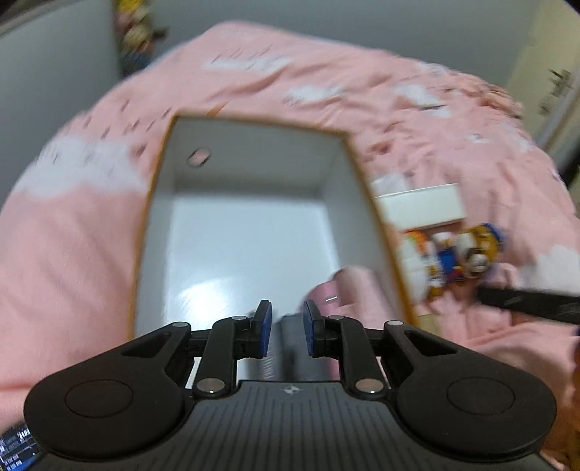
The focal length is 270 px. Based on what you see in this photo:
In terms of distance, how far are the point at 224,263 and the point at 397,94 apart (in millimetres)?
629

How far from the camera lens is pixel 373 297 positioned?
0.778 feet

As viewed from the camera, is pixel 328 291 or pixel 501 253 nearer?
pixel 328 291

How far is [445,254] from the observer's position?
33.2 cm

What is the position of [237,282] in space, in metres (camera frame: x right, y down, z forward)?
(-0.062, 0.044, 0.298)

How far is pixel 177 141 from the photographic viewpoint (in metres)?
0.31

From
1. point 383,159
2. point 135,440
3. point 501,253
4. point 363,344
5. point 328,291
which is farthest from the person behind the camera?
point 383,159

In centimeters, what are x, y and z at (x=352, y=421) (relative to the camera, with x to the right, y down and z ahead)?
(1.3, 3.8, 4.8)

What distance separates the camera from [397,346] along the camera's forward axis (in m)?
0.08

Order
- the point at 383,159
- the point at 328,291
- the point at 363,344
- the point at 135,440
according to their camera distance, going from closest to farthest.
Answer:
the point at 135,440 → the point at 363,344 → the point at 328,291 → the point at 383,159

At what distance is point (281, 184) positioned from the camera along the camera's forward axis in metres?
0.39

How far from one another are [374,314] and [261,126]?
0.847 feet

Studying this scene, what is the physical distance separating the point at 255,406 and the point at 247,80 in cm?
58.8

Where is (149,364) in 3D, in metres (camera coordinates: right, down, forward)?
(-0.040, 0.034, 0.062)

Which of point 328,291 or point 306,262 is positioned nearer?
point 328,291

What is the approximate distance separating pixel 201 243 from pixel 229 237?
35mm

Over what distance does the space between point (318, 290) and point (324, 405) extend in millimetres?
196

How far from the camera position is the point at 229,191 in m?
0.35

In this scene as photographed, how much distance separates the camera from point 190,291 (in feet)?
0.90

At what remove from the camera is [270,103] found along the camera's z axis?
480 millimetres

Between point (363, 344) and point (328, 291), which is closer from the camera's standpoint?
point (363, 344)

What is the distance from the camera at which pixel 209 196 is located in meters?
0.34

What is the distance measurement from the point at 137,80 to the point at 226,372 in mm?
588
